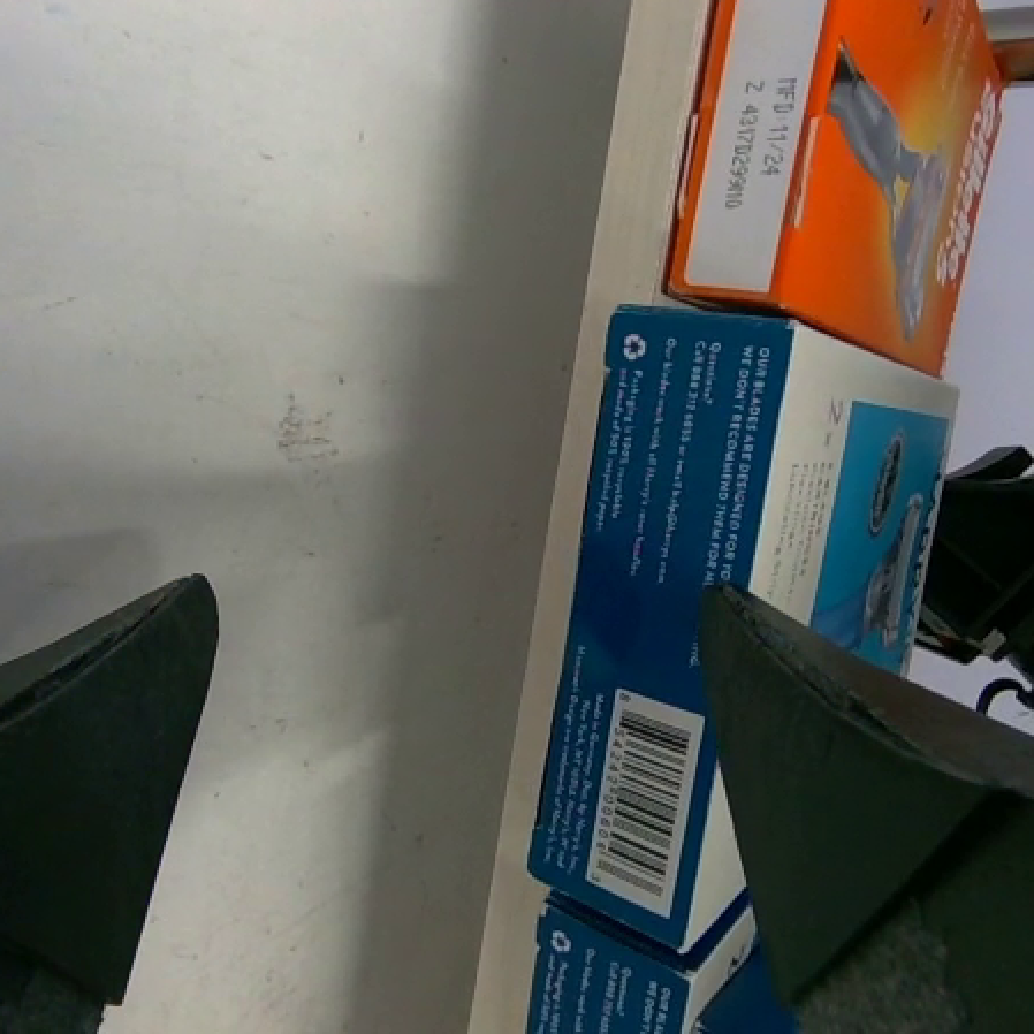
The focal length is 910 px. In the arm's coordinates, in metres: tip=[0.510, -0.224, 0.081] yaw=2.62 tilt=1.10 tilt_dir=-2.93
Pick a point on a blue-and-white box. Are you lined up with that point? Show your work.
Blue-and-white box: pixel (604, 977)
Going straight down, the gripper lands at: (218, 532)
Error right in the image ≈ 0.025 m
Error up in the image ≈ -0.085 m
Image right, in the arm's axes = (cos(yaw), sin(yaw)) = (cos(2.62), sin(2.62)) = (-0.867, 0.498)
Image up, in the arm's axes = (-sin(yaw), cos(yaw)) = (-0.498, -0.867)
Move = error right × image right + error up × image up = 0.025 × (-0.867, 0.498) + (-0.085) × (-0.498, -0.867) = (0.021, 0.086) m
Goal = tip + move = (0.510, -0.224) + (0.021, 0.086) = (0.531, -0.138) m
Distance to move = √(0.021² + 0.086²) = 0.089 m
Lined up (within 0.02 m)? 0.089 ≥ 0.02, so no
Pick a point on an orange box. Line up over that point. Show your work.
Orange box: pixel (850, 90)
Going straight down, the gripper lands at: (218, 532)
Error right in the image ≈ 0.079 m
Error up in the image ≈ 0.086 m
Image right, in the arm's axes = (cos(yaw), sin(yaw)) = (cos(2.62), sin(2.62)) = (-0.867, 0.498)
Image up, in the arm's axes = (-sin(yaw), cos(yaw)) = (-0.498, -0.867)
Move = error right × image right + error up × image up = 0.079 × (-0.867, 0.498) + 0.086 × (-0.498, -0.867) = (-0.111, -0.035) m
Goal = tip + move = (0.510, -0.224) + (-0.111, -0.035) = (0.399, -0.259) m
Distance to move = √((-0.111)² + (-0.035)²) = 0.116 m
Lined up already (within 0.02 m)? 0.116 ≥ 0.02, so no
